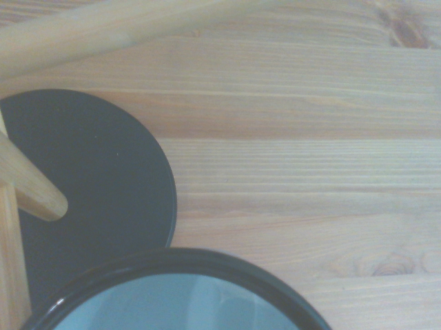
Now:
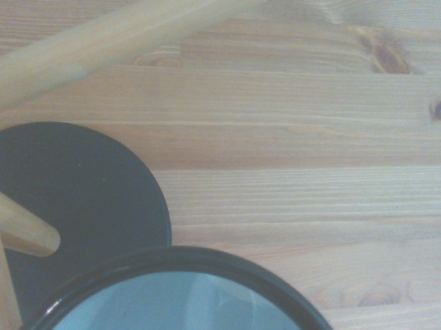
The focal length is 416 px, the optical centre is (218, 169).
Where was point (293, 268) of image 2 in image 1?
[308, 237]
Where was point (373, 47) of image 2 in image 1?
[392, 20]
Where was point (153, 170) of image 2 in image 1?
[169, 139]
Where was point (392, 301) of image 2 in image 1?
[406, 272]
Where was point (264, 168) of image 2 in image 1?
[281, 138]
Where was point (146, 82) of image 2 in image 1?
[164, 51]
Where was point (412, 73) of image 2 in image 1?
[430, 48]
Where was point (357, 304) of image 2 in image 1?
[372, 274]
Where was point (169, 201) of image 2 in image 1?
[186, 169]
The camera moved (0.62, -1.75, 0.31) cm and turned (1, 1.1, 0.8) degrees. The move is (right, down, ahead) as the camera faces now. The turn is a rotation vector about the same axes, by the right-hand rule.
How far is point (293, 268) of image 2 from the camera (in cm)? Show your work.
In image 1: (308, 237)
Lens distortion: small
With the camera's turn undone = (308, 237) rotated by (-1, -1.1, -0.8) degrees = (301, 243)
Parallax in y = 243 − 268 = -25 px
Pixels from centre = 243 − 169 = 74 px
Depth = (focal length × move down − pixels from centre × move ahead) ÷ parallax = (416 × (-1.75) − 74 × 0.31) ÷ (-25) = (-728 − 22.94) ÷ (-25) = -750.94 ÷ (-25) = 30.0 cm
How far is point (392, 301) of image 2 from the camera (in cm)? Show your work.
In image 1: (406, 272)
Lens distortion: small
With the camera's turn undone = (406, 272) rotated by (-1, -1.1, -0.8) degrees = (399, 276)
Parallax in y = 276 − 301 = -25 px
Pixels from centre = 276 − 169 = 107 px
Depth = (focal length × move down − pixels from centre × move ahead) ÷ parallax = (416 × (-1.75) − 107 × 0.31) ÷ (-25) = (-728 − 33.17) ÷ (-25) = -761.17 ÷ (-25) = 30.4 cm
